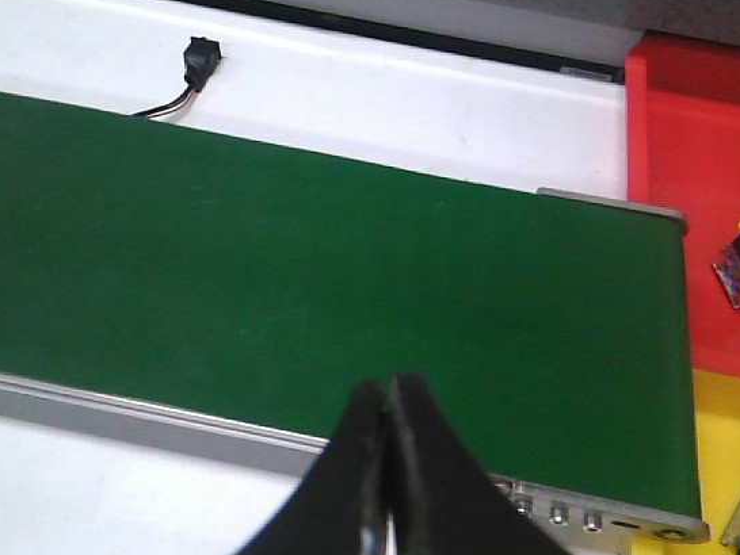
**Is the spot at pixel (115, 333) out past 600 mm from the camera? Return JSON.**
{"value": false}

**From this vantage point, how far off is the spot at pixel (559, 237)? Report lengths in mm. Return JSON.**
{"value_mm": 332}

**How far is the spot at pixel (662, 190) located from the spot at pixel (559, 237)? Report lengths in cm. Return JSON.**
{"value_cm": 14.9}

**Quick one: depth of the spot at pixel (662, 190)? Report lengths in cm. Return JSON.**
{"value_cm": 43.7}

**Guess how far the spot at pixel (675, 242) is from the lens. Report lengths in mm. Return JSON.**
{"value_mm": 335}

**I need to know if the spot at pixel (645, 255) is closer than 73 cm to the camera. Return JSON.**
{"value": true}

